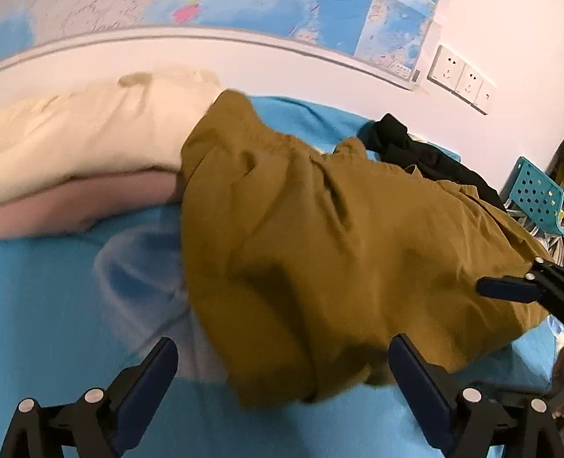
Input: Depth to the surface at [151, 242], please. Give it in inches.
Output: approximately 7.6 inches
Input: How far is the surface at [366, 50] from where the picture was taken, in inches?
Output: approximately 15.2 inches
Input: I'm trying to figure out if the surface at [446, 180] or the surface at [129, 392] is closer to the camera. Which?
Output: the surface at [129, 392]
